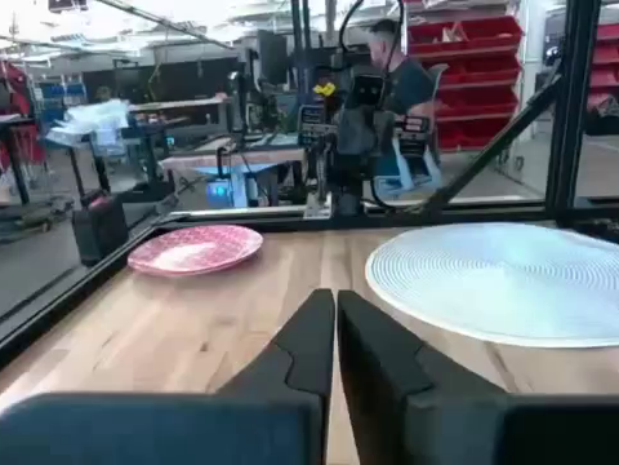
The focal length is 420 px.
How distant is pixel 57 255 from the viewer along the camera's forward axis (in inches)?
112.12

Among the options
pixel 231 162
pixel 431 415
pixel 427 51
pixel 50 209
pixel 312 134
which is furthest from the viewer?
pixel 50 209

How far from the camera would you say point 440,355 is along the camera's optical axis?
0.07 m

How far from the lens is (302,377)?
62 mm

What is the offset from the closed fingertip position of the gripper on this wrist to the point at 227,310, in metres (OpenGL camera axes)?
(-0.106, -0.074, -0.389)

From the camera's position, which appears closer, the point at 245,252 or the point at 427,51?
the point at 245,252

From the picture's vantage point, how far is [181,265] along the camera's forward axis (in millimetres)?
623

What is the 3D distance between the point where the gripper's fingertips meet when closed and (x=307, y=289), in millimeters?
429

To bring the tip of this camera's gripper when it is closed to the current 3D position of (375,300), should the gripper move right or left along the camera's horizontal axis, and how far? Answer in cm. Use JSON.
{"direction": "right", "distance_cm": 7.1}

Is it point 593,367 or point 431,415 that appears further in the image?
point 593,367

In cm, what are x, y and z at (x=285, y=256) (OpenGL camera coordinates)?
(-3.7, -3.7, -64.7)

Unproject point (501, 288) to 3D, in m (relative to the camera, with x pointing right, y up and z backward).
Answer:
(0.226, -0.066, -0.496)

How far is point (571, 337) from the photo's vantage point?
0.39 meters

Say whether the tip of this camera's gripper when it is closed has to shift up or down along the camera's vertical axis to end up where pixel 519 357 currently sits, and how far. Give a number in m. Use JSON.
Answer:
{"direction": "down", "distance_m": 0.092}

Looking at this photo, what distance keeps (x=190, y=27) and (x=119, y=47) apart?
537 millimetres

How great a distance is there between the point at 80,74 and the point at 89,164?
0.64 m

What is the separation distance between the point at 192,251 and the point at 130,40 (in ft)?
9.73

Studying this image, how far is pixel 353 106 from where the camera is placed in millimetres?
585

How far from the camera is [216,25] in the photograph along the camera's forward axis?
303.3cm

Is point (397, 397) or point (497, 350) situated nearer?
point (397, 397)

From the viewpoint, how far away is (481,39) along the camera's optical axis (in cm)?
259.7

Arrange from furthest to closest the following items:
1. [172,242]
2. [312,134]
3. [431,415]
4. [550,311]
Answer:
[172,242]
[312,134]
[550,311]
[431,415]

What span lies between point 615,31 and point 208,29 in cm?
313.7

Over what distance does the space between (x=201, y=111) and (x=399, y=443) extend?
10.190 feet

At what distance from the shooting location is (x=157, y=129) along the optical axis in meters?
2.74

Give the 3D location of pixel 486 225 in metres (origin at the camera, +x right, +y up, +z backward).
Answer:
(0.296, 0.012, -0.702)

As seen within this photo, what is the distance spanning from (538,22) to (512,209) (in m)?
2.37
